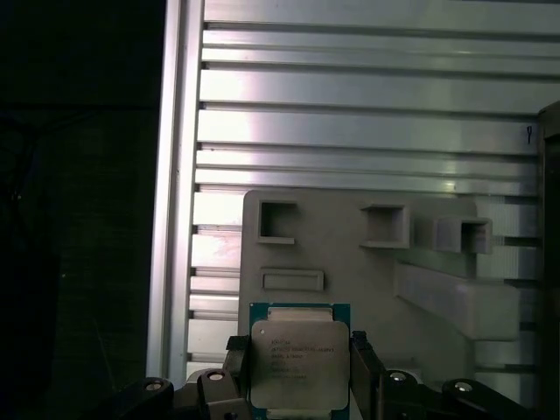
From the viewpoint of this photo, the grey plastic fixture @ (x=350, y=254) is 32.1 centimetres away.
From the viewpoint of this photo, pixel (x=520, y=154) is 33.3 centimetres away.
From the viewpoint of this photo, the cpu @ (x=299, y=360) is 14.9 centimetres away.
